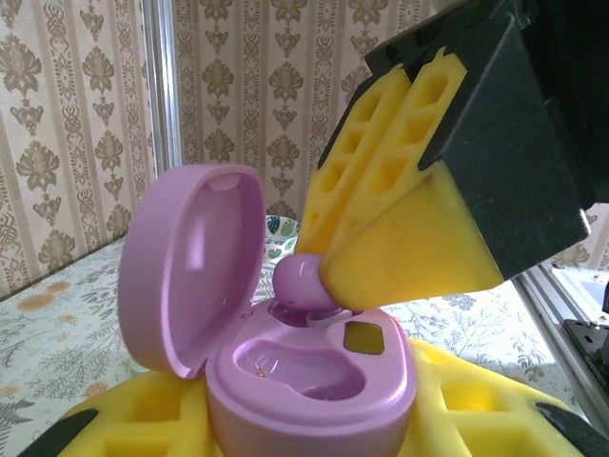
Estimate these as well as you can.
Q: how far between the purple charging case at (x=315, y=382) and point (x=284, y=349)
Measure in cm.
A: Roughly 1.0 cm.
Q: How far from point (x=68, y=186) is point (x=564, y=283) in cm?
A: Roughly 83.8 cm.
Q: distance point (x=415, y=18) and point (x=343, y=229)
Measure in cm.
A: Roughly 66.1 cm.
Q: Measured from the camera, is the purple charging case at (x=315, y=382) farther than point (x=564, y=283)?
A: No.
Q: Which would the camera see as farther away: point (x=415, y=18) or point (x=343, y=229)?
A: Point (x=415, y=18).
